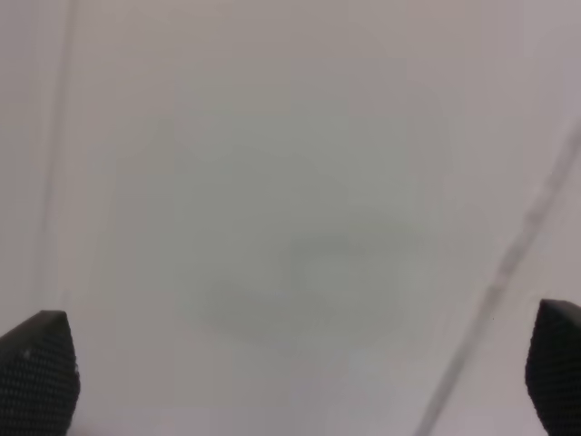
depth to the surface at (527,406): 383 millimetres
